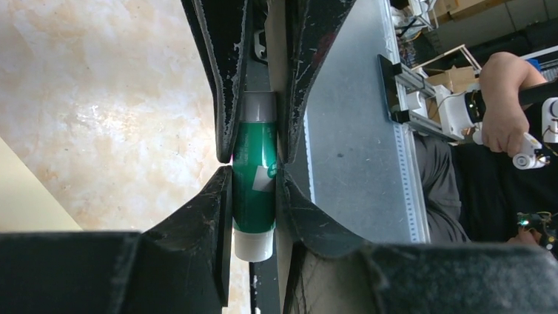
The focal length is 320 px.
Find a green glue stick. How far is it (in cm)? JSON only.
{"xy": [255, 144], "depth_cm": 12.9}
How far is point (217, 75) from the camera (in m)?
0.105
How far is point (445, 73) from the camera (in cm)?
268.6
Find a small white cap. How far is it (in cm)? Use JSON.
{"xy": [253, 244], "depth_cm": 13.6}
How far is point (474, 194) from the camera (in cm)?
96.7
